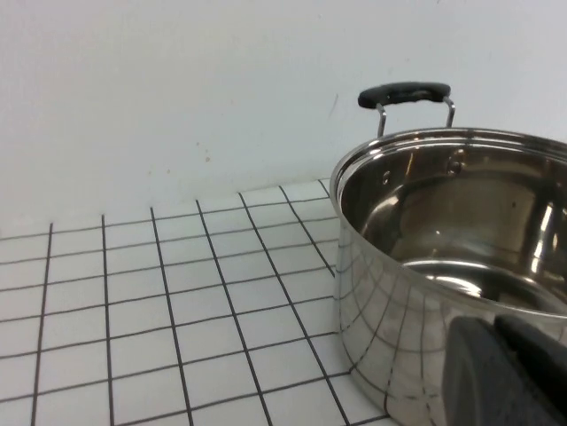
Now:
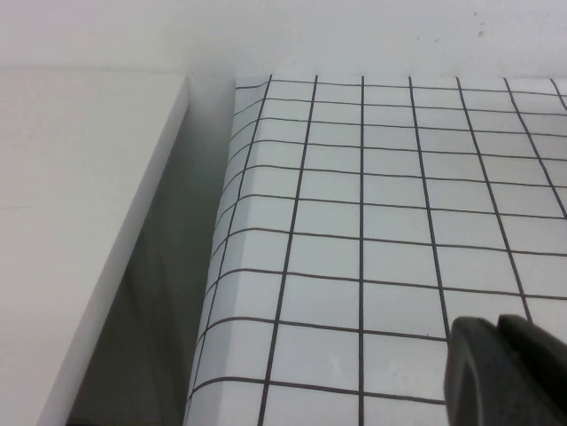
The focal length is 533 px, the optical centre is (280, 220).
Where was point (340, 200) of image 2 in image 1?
[86, 381]
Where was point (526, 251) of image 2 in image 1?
[276, 387]
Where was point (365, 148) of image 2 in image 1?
[110, 305]
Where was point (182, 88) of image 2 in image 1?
out of view
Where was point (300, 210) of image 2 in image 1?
[40, 409]
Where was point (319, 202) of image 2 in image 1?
[61, 391]
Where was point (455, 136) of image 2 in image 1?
[201, 267]
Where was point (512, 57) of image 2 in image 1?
[241, 174]
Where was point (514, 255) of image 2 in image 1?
[265, 395]
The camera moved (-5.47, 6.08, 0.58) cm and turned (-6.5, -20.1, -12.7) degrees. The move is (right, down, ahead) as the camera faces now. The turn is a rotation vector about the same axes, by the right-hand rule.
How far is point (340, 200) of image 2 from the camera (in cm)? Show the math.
Match in image 1: (86, 381)
Lens distortion: small
Corrected for the turn = (86, 381) rotated by (6.5, 20.1, 12.7) degrees = (261, 286)
Parallax in y = 286 − 200 = 86 px
Pixels from centre = 286 − 220 = 66 px
Depth = (focal length × move down − pixels from centre × move ahead) ÷ parallax = (533 × 6.08 − 66 × 0.58) ÷ 86 = (3240.64 − 38.28) ÷ 86 = 3202.36 ÷ 86 = 37.2 cm
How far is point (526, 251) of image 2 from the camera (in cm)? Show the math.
Match in image 1: (276, 387)
Lens distortion: small
Corrected for the turn = (276, 387) rotated by (6.5, 20.1, 12.7) degrees = (434, 345)
Parallax in y = 345 − 251 = 94 px
Pixels from centre = 345 − 220 = 125 px
Depth = (focal length × move down − pixels from centre × move ahead) ÷ parallax = (533 × 6.08 − 125 × 0.58) ÷ 94 = (3240.64 − 72.5) ÷ 94 = 3168.14 ÷ 94 = 33.7 cm
